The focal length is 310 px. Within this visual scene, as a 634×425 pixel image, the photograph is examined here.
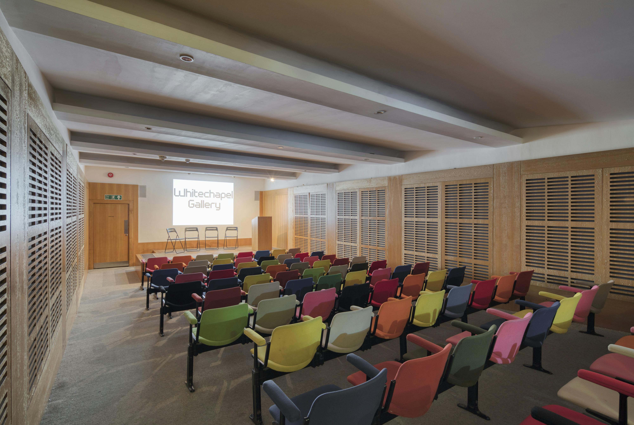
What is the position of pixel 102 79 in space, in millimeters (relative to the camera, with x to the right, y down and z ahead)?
(-2384, -1473, 3465)

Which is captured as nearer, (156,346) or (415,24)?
(415,24)

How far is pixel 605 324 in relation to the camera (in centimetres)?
472

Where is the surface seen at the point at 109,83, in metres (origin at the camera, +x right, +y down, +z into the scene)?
(-2.38, -1.48, 3.57)

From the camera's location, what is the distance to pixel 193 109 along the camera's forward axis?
455 cm

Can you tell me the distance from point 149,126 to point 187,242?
9.33m

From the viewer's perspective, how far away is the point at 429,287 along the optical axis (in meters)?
5.03

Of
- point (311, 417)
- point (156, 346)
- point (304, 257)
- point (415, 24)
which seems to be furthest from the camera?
point (304, 257)

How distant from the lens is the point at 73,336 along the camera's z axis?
4.49 m

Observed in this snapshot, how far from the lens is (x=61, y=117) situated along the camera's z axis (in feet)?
13.7

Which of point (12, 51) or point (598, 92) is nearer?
point (12, 51)

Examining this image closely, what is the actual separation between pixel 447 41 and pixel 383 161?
532 cm

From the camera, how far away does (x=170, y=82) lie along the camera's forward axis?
349 centimetres

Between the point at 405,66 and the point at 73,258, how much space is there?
602 centimetres

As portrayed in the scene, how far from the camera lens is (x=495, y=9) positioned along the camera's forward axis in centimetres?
210

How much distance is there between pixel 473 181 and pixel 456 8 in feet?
16.5

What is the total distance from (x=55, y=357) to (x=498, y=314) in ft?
15.3

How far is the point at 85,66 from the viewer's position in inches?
122

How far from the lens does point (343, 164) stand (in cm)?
1007

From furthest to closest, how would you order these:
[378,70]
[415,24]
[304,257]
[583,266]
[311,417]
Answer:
1. [304,257]
2. [583,266]
3. [378,70]
4. [415,24]
5. [311,417]

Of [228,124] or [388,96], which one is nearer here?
[388,96]

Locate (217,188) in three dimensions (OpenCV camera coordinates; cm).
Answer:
(-433, -105, 1353)

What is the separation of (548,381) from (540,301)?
2815 mm
